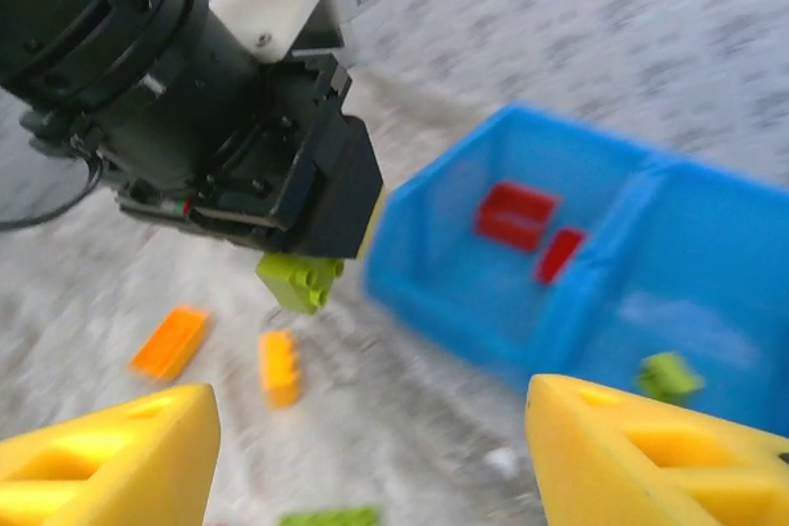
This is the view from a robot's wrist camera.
> Which direction should a lid resting on the green brick @ x=300, y=282 be shifted in the image to cover the small orange brick @ x=174, y=342 instead, right or left?
Left.
> If you stood in front of the camera looking at it, would the small orange brick @ x=174, y=342 be on your left?
No.
> Moving straight at a fixed speed, which of the green brick @ x=300, y=282 or the small orange brick @ x=174, y=342 would take the camera fewer seconds to touch?
The green brick.
> Would a student be correct in claiming the camera is closer to the green brick @ x=300, y=282 than to the small orange brick @ x=174, y=342?
Yes.
